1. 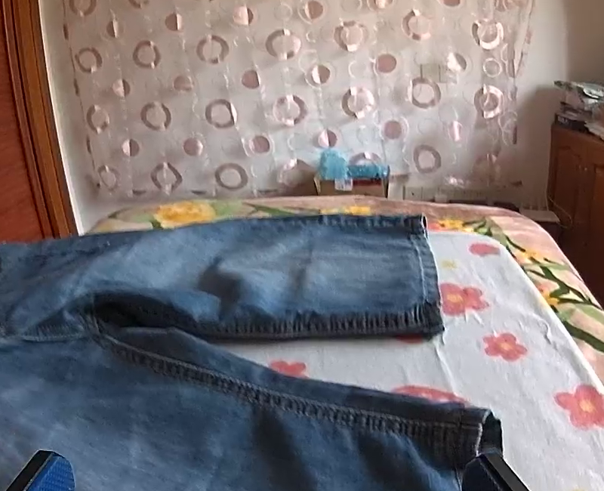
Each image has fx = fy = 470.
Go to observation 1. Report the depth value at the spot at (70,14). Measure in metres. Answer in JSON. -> {"estimate_m": 1.94}
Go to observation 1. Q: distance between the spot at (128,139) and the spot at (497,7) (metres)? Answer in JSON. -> {"estimate_m": 1.83}
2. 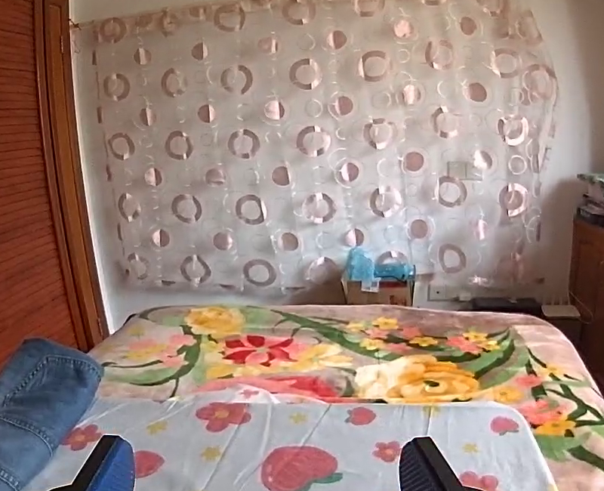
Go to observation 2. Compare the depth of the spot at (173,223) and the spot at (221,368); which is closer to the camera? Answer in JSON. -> {"estimate": "spot at (221,368)"}
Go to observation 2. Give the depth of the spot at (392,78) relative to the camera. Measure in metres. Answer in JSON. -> {"estimate_m": 1.99}
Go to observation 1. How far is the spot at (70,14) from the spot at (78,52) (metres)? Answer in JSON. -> {"estimate_m": 0.22}
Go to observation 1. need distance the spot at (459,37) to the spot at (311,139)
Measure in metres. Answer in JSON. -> {"estimate_m": 0.83}
